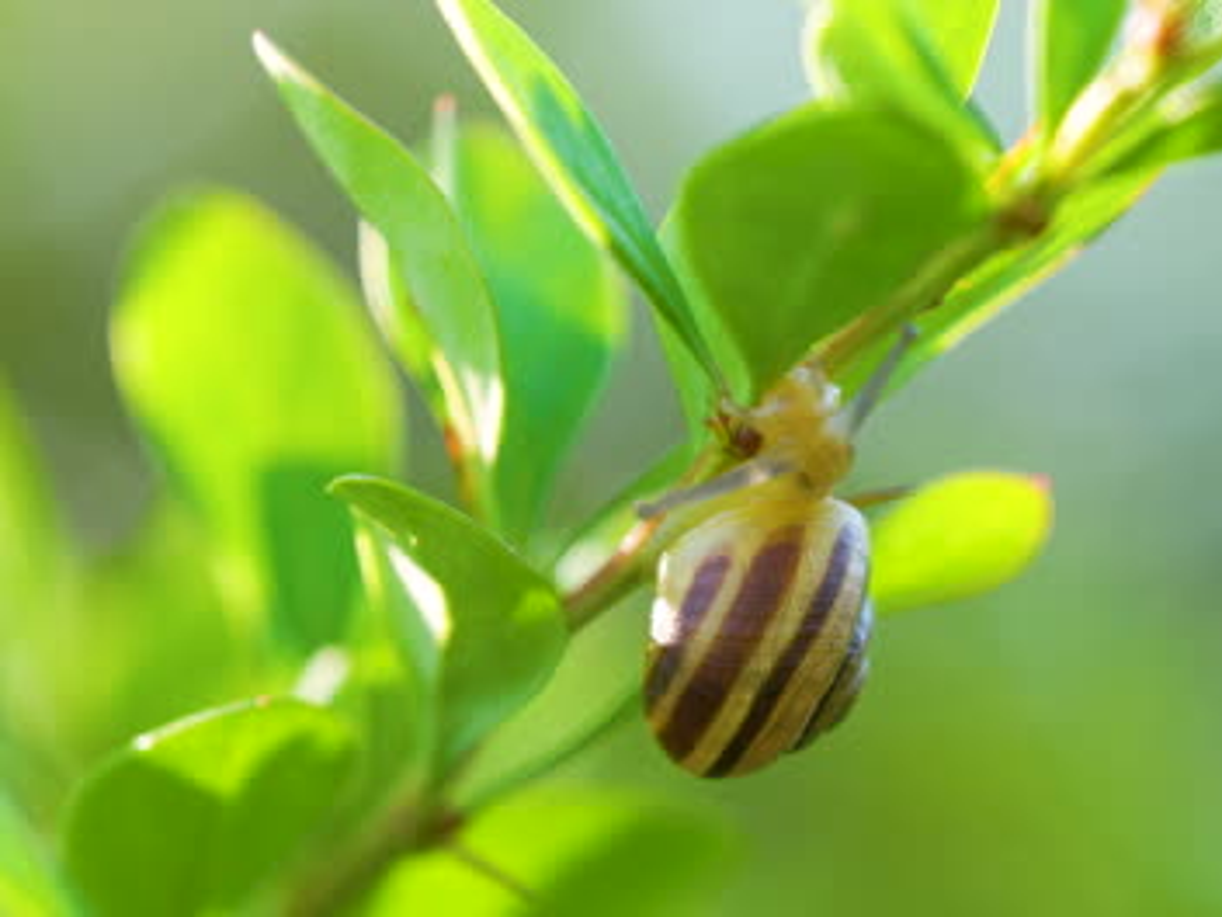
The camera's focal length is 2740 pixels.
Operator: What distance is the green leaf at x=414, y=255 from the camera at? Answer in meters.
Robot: 0.148
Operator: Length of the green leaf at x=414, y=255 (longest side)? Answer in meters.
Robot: 0.028
